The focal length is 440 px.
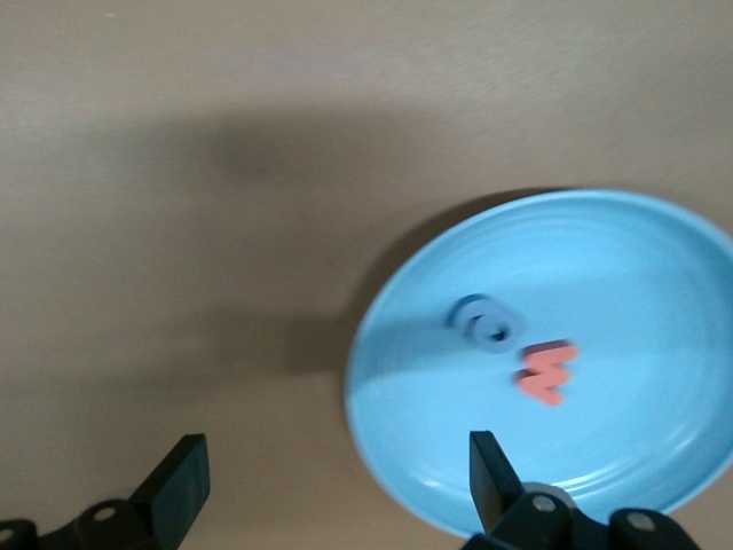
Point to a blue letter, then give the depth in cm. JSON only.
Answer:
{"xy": [487, 321], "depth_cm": 21.4}

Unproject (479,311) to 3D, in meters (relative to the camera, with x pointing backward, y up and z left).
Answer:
(-0.211, -0.016, -0.052)

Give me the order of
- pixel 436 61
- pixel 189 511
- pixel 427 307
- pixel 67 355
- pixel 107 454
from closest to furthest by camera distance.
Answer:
pixel 189 511, pixel 436 61, pixel 427 307, pixel 67 355, pixel 107 454

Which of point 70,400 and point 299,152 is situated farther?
point 70,400

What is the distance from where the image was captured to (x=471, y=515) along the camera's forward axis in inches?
9.74

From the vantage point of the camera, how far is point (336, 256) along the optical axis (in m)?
0.22

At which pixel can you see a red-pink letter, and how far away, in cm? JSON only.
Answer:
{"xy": [545, 372], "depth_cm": 22.1}

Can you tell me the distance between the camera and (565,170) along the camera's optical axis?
0.648 feet

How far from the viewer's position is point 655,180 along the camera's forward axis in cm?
19.7

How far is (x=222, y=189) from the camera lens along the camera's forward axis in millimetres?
207

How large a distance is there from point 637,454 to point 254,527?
0.762 feet

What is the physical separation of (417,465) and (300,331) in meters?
0.10

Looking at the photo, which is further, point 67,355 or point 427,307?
point 67,355

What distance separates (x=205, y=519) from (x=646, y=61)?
342mm

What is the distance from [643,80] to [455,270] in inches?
4.39

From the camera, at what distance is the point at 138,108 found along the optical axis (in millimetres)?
195

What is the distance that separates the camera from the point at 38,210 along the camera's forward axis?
0.21 m

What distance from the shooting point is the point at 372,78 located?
18.8 centimetres

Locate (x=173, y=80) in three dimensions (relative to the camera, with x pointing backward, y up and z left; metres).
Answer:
(-0.191, 0.085, 0.085)
